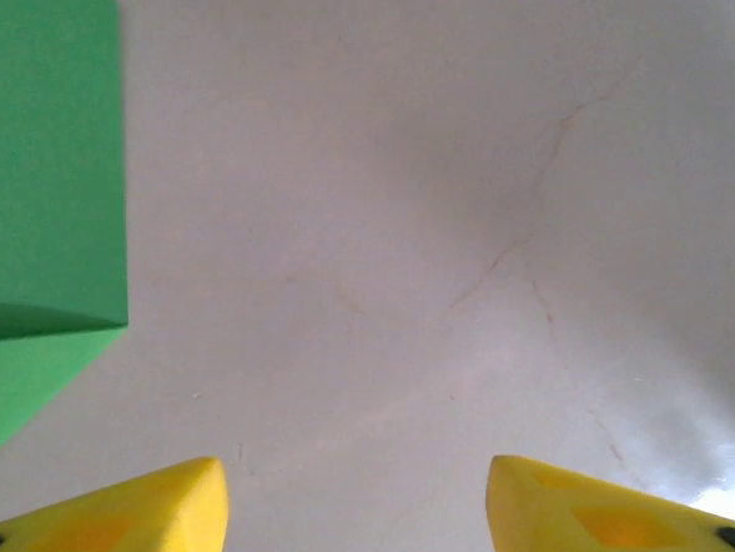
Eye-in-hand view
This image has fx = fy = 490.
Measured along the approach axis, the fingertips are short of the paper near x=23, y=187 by 3in.
